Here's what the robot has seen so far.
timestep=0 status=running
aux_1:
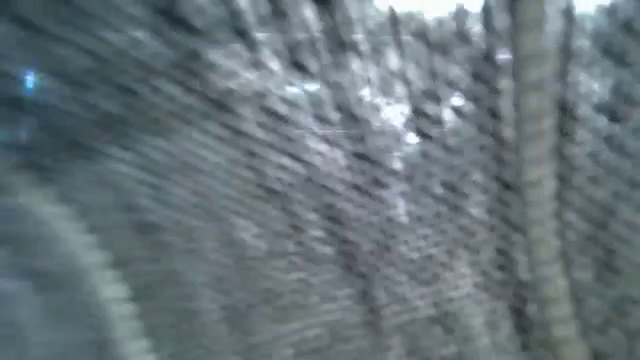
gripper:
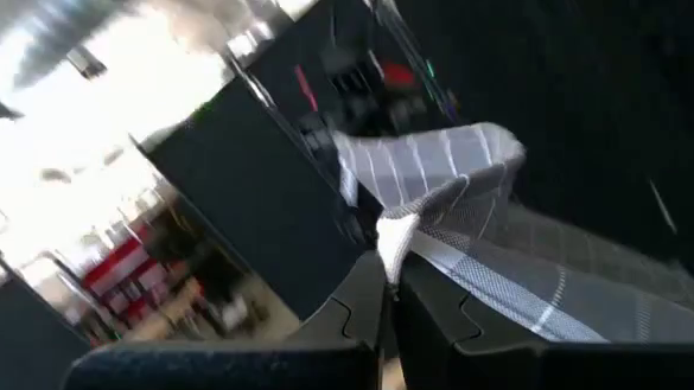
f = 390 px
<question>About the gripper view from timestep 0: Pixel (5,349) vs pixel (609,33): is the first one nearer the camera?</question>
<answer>No.</answer>
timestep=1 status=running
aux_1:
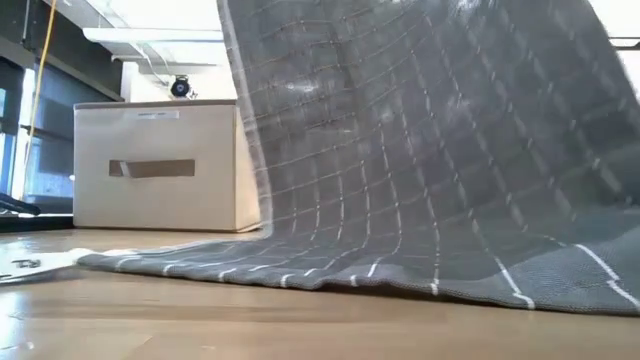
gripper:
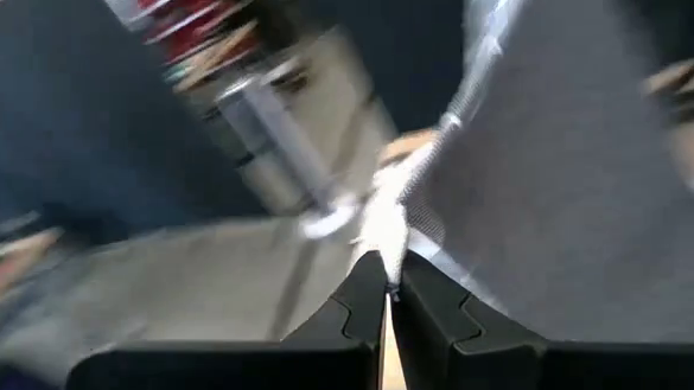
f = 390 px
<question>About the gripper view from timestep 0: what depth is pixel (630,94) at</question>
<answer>1.35m.</answer>
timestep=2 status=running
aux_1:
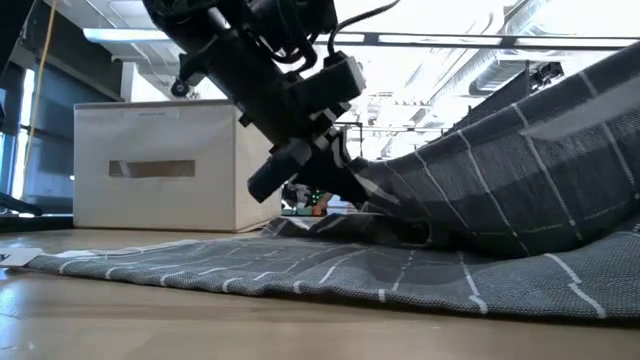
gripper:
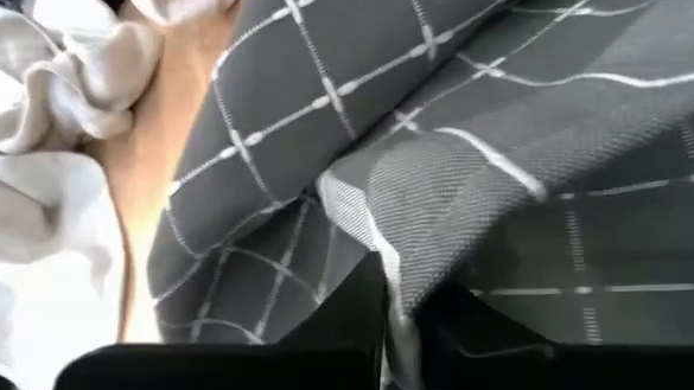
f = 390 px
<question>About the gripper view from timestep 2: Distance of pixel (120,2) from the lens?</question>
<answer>0.40m.</answer>
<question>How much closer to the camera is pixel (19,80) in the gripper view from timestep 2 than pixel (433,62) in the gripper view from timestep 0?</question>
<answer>1.00m.</answer>
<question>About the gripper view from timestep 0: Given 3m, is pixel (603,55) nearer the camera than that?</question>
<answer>Yes.</answer>
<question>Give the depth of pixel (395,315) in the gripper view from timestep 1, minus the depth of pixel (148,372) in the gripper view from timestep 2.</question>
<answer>0.06m.</answer>
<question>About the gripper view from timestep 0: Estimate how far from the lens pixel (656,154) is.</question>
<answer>1.42m.</answer>
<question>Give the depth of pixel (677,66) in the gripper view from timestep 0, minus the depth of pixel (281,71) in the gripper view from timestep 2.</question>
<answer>1.18m.</answer>
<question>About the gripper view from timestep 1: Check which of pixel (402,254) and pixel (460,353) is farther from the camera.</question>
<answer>Pixel (402,254).</answer>
